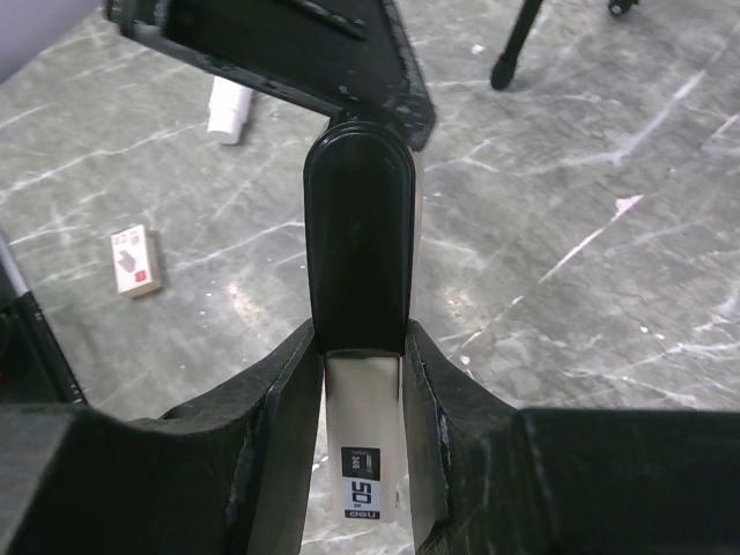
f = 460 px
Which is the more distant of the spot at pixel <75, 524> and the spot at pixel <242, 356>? The spot at pixel <242, 356>.
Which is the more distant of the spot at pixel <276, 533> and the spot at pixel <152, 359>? The spot at pixel <152, 359>.
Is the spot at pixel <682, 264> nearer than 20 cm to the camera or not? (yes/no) No.
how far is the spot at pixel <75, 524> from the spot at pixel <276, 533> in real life 5.5 cm.
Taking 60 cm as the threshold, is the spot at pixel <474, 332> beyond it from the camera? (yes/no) No.
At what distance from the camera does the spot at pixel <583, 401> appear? 30.1 cm.
